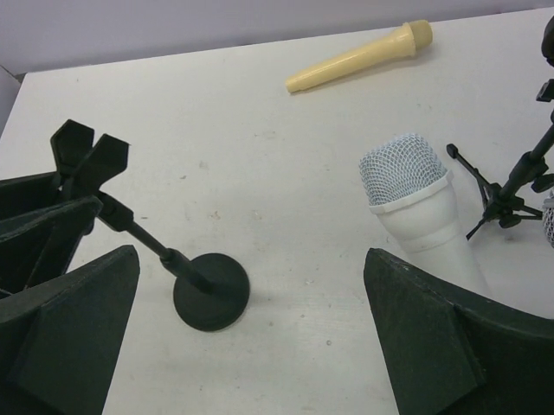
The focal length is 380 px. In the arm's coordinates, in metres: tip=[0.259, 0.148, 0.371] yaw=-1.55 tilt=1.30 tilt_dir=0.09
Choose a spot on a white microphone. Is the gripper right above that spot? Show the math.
White microphone: pixel (407, 177)
Where the gripper would land: (330, 334)
Offset right in the picture ~ 0.072 m
Offset up in the picture ~ 0.052 m
Picture right, in the arm's axes = (cos(yaw), sin(yaw)) = (cos(-1.55), sin(-1.55)) = (0.021, -1.000)
Picture up, in the arm's axes = (-sin(yaw), cos(yaw)) = (1.000, 0.021)
Move = offset right * picture right + offset up * picture up = 0.072 * (0.021, -1.000) + 0.052 * (1.000, 0.021) = (0.054, -0.071) m
New position = tip + move = (0.259, 0.148) + (0.054, -0.071) = (0.313, 0.077) m
Distance to move = sqrt(0.054**2 + (-0.071)**2) = 0.089 m
Lined up (within 0.02 m)? 0.089 >= 0.02, so no
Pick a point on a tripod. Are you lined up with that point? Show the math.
Tripod: pixel (504, 207)
Where the gripper would land: (330, 334)
Offset right in the picture ~ 0.213 m
Offset up in the picture ~ 0.127 m
Picture right, in the arm's axes = (cos(yaw), sin(yaw)) = (cos(-1.55), sin(-1.55)) = (0.021, -1.000)
Picture up, in the arm's axes = (-sin(yaw), cos(yaw)) = (1.000, 0.021)
Move = offset right * picture right + offset up * picture up = 0.213 * (0.021, -1.000) + 0.127 * (1.000, 0.021) = (0.131, -0.210) m
New position = tip + move = (0.259, 0.148) + (0.131, -0.210) = (0.390, -0.062) m
Distance to move = sqrt(0.131**2 + (-0.210)**2) = 0.248 m
Lined up (within 0.02 m)? 0.248 >= 0.02, so no
